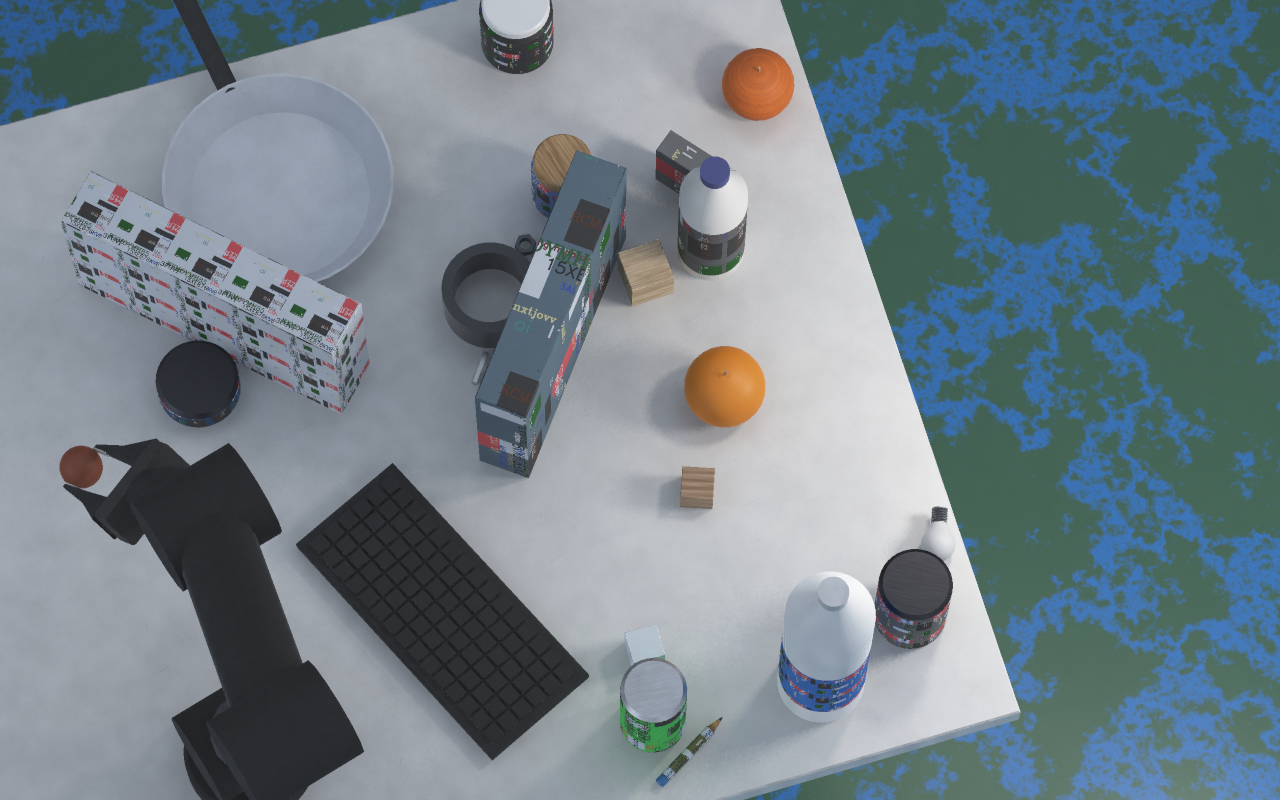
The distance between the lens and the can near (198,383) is 510 cm.
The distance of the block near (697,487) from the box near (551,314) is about 25 cm.
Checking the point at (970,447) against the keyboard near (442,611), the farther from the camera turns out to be the point at (970,447).
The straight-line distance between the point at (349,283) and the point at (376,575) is 32 cm.
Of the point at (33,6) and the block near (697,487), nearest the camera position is the block near (697,487).
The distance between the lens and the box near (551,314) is 495 cm.
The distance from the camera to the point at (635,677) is 491 cm.
